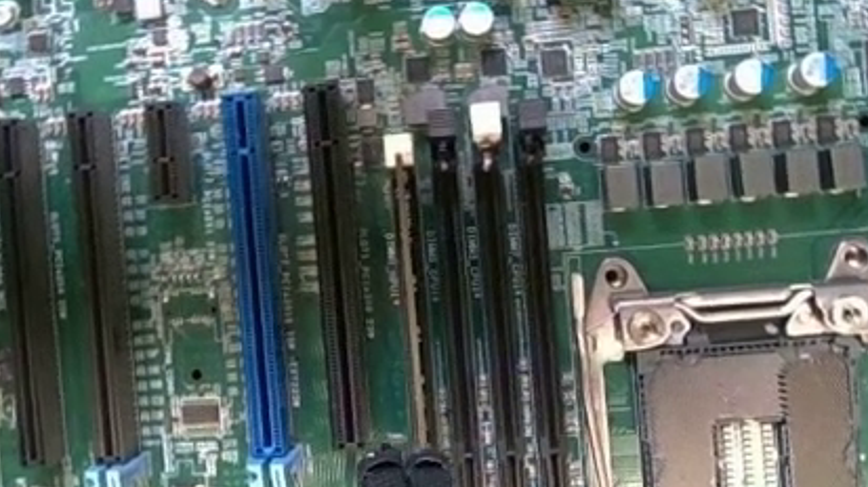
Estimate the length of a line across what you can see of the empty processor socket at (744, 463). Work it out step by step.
Actual size ≈ 4.9 cm
Edge pixels: (647, 470), (857, 456)
Size in the image = √((857 - 647)² + (470 - 456)²) = 210 px
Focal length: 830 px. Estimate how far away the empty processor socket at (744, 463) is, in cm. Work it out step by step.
Distance from the camera = focal length · actual size / size in the image = 830 · 4.9 / 210 = 19.4 cm
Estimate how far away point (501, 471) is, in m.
0.205
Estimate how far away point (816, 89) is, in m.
0.194
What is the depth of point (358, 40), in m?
0.212
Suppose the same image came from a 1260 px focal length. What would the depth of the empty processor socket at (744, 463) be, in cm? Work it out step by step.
Distance from the camera = focal length · actual size / size in the image = 1260 · 4.9 / 210 = 29.4 cm
